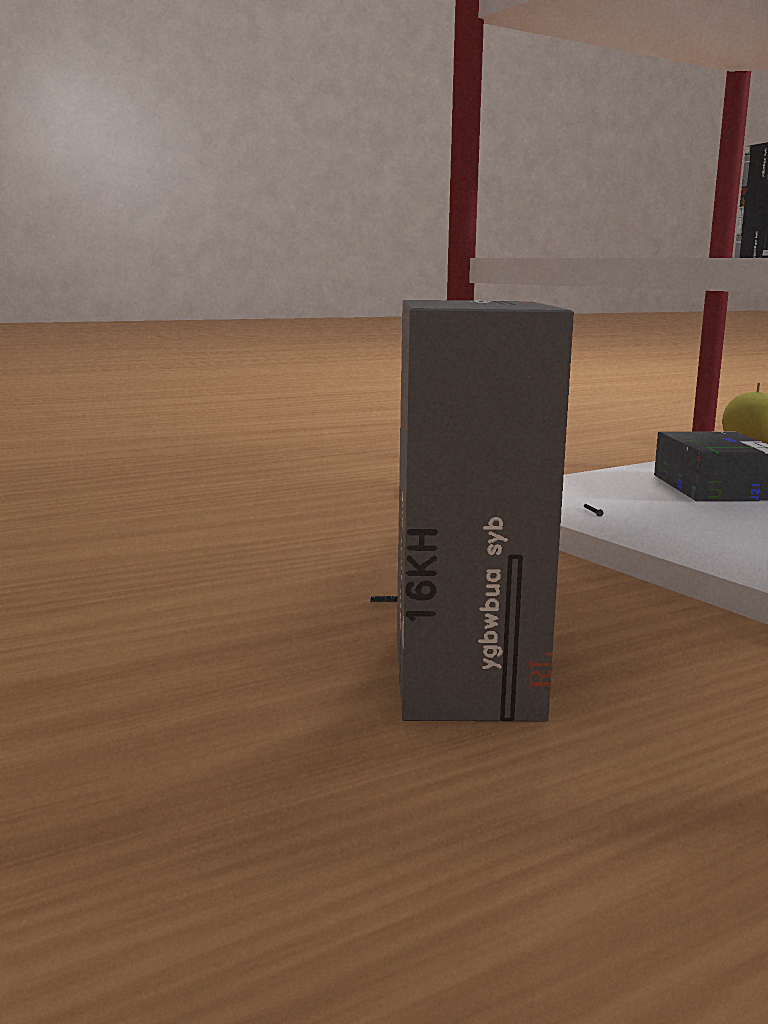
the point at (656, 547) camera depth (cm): 57.9
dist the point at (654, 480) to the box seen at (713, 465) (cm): 7.9
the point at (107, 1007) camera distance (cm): 23.8
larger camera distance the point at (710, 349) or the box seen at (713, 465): point at (710, 349)
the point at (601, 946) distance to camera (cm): 26.2
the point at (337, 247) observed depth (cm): 339.5
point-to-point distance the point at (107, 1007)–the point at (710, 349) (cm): 75.6
